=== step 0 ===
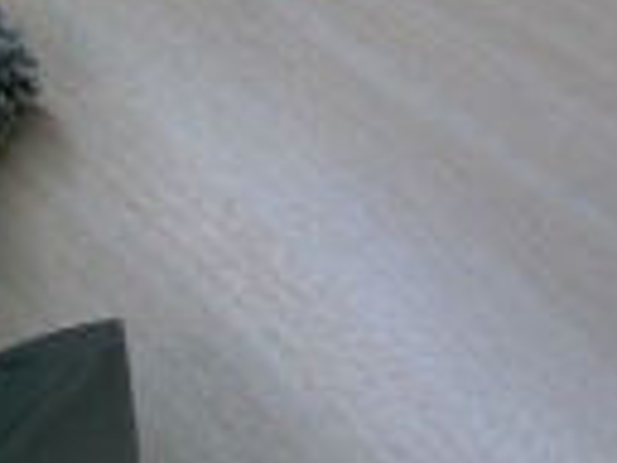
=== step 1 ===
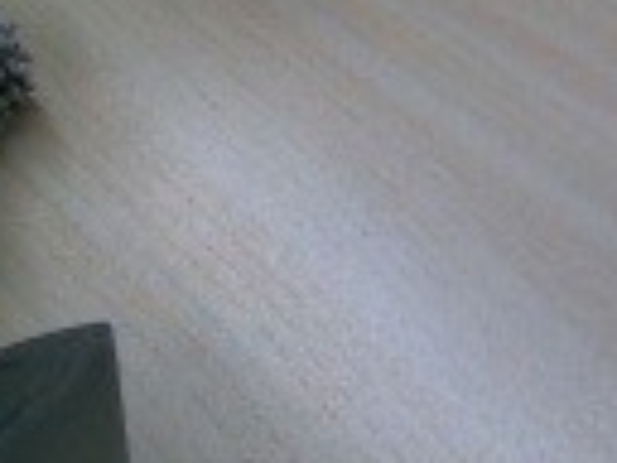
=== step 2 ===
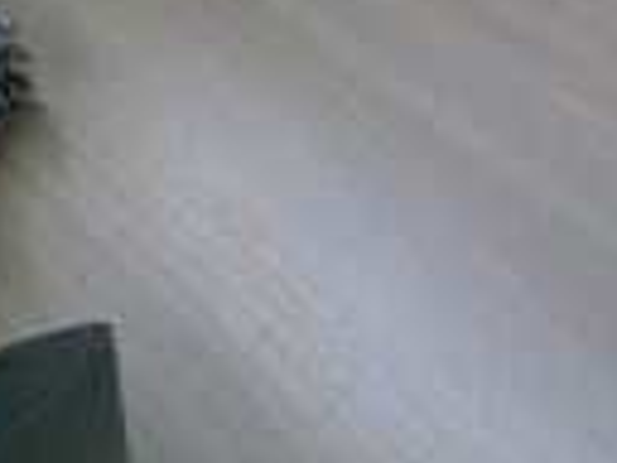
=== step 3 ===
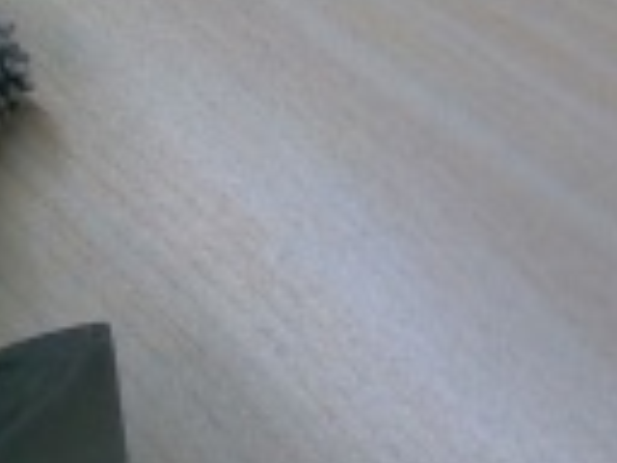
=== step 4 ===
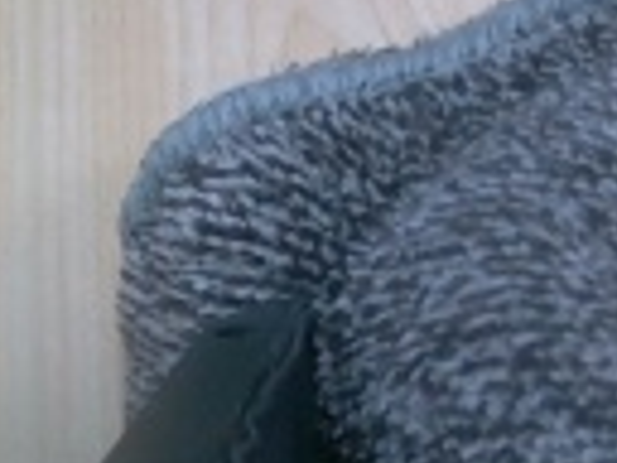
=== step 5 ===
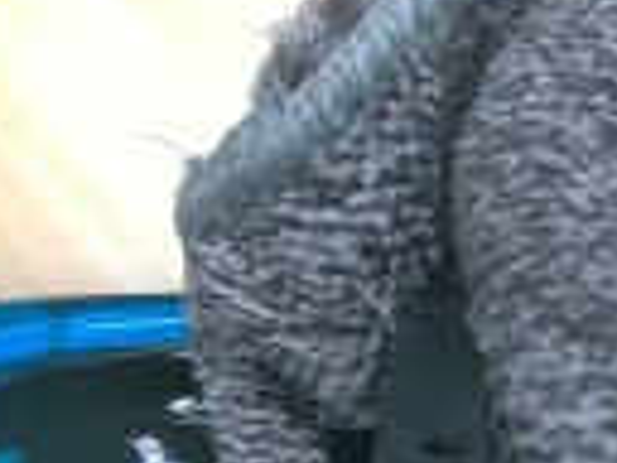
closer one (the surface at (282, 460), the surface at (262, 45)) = the surface at (282, 460)
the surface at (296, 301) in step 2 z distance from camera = 0.114 m
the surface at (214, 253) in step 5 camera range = 0.093 m
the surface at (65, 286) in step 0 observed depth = 0.121 m
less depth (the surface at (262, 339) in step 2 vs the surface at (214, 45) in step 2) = the surface at (262, 339) in step 2
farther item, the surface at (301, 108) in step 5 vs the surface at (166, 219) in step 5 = the surface at (166, 219) in step 5
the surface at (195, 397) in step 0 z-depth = 0.111 m
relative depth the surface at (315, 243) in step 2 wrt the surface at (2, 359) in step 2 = 0.034 m
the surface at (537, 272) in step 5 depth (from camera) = 0.076 m
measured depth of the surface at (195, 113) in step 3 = 0.130 m
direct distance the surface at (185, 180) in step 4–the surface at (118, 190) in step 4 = 0.051 m
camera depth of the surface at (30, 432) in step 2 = 0.075 m
